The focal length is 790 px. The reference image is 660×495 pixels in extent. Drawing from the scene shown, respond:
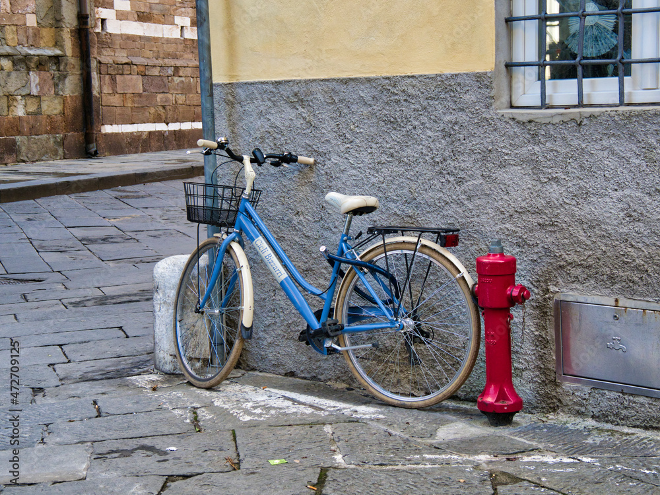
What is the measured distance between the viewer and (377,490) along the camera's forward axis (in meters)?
2.72

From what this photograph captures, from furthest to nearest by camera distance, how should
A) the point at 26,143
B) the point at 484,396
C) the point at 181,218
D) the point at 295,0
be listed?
the point at 26,143, the point at 181,218, the point at 295,0, the point at 484,396

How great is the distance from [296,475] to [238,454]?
33 centimetres

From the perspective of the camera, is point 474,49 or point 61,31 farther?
point 61,31

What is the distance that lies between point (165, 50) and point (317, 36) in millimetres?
15342

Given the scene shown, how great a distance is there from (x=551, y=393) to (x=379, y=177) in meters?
1.25

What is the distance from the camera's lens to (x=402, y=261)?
3.63m

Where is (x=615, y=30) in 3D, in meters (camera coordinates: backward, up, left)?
(-3.30, 0.91, -1.19)

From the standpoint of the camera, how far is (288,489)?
2.74 metres

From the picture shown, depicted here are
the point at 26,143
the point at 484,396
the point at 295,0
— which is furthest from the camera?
the point at 26,143

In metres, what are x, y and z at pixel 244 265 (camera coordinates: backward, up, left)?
(-3.84, -0.09, 0.42)

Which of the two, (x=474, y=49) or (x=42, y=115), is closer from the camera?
(x=474, y=49)

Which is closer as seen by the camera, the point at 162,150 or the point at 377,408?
the point at 377,408

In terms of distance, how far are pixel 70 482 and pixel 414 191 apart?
190cm

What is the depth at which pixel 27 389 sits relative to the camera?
398 cm

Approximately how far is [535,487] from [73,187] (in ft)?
34.4

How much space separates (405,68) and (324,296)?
112cm

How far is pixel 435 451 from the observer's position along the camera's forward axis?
305 cm

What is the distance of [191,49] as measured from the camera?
18969 millimetres

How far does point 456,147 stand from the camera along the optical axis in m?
3.50

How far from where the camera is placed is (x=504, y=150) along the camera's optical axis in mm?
3373

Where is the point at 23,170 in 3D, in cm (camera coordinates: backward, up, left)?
(-1361, 132, 528)

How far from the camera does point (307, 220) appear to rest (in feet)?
13.1
